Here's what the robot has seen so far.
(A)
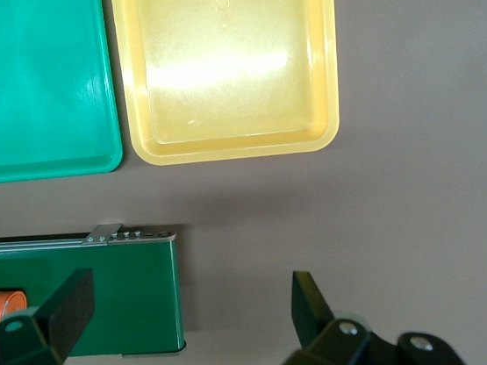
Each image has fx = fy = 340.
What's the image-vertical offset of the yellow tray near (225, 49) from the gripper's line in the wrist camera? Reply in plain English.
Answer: A correction of 16.4 cm up.
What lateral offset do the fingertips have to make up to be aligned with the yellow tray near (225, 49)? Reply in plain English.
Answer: It's 2.3 cm to the right.
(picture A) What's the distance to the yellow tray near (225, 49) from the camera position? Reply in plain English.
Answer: Roughly 43.8 cm.
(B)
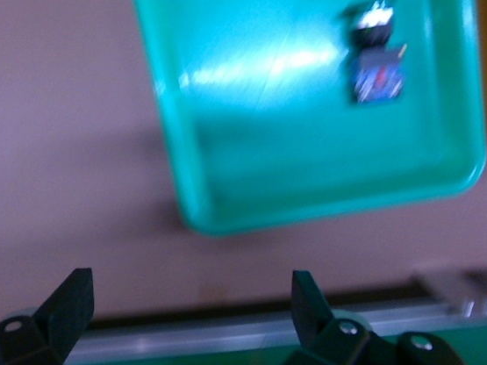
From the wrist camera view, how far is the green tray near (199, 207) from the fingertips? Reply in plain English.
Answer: 13.8 cm, roughly.
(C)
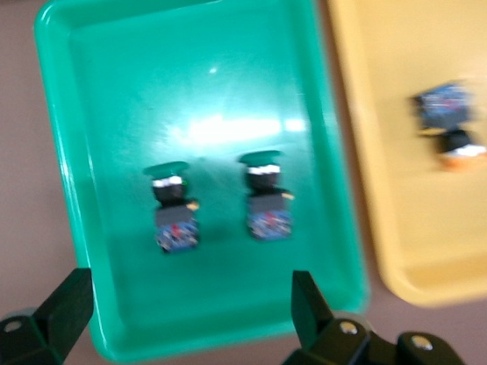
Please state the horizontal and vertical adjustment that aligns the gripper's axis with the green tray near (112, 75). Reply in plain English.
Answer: About 9.0 cm to the left and 11.7 cm up.
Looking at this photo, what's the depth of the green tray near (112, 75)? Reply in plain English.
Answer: Maybe 32.8 cm.
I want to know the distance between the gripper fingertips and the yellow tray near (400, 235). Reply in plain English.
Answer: About 25.0 cm.
